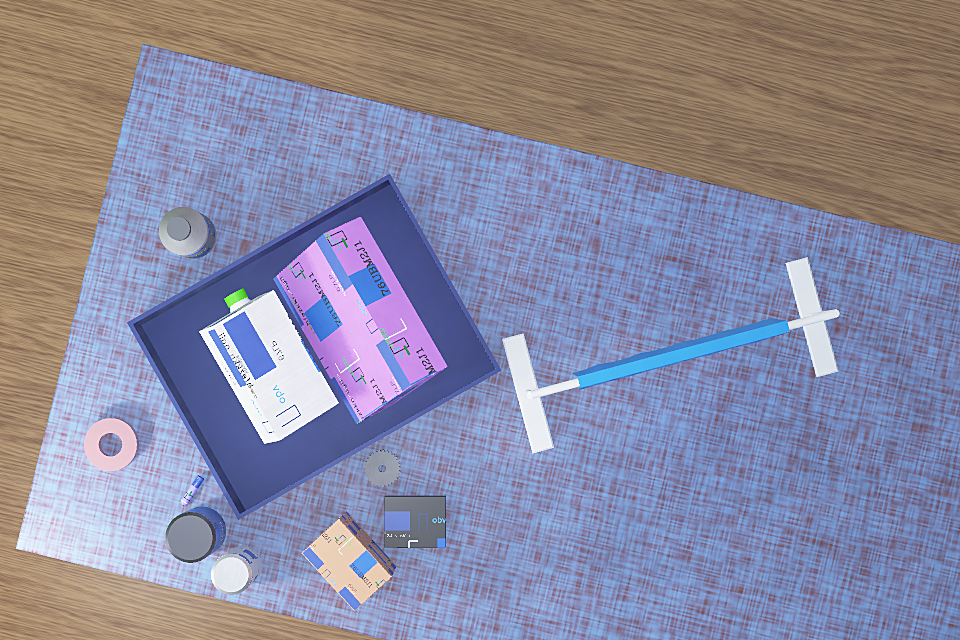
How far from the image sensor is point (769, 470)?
2952mm

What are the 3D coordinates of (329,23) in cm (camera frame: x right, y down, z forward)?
(-27.0, -53.1, 390.4)

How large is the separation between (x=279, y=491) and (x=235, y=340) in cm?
23.2

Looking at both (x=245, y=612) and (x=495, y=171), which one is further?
(x=245, y=612)

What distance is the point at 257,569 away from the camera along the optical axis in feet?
9.48

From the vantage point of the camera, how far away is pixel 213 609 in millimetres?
3881

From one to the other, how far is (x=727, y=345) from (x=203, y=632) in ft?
4.87

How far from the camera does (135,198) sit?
2961 mm

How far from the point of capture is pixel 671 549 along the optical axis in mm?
2949

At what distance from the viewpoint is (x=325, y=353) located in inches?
113.62

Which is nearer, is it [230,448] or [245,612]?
[230,448]

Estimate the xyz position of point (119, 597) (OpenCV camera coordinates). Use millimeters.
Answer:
(-642, 495, 3882)

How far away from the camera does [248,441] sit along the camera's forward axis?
2950 millimetres

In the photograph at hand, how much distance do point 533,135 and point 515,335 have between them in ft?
3.34

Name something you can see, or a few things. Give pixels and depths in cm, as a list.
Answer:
- can (236,570): 281.6 cm

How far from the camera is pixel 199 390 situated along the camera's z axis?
2952 mm

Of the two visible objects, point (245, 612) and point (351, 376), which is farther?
point (245, 612)

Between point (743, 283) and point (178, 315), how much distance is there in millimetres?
768
